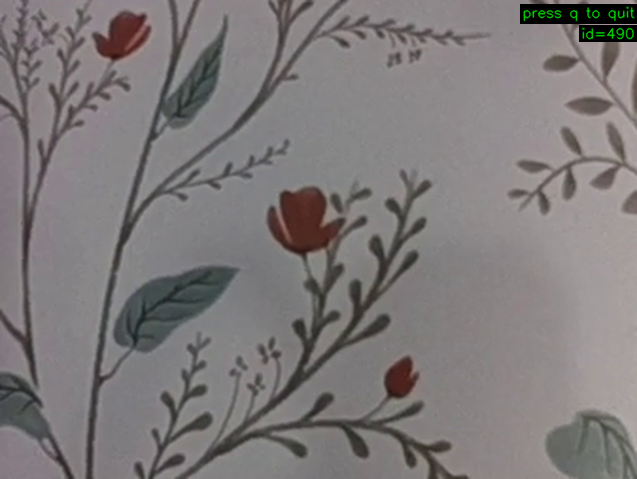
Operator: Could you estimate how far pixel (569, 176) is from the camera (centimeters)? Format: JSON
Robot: {"estimate_cm": 10.5}
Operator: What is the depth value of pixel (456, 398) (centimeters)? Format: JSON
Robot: {"estimate_cm": 9.9}
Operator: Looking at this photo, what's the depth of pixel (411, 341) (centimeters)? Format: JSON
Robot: {"estimate_cm": 10.1}
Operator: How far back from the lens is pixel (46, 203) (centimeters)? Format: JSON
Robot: {"estimate_cm": 11.2}
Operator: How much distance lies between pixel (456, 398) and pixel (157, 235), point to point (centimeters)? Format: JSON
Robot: {"estimate_cm": 5.7}
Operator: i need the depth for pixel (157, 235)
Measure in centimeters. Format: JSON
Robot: {"estimate_cm": 10.9}
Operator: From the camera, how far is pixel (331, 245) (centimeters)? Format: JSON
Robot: {"estimate_cm": 10.6}
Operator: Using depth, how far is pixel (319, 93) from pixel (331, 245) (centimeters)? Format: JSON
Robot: {"estimate_cm": 2.8}
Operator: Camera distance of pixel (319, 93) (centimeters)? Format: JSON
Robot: {"estimate_cm": 11.2}
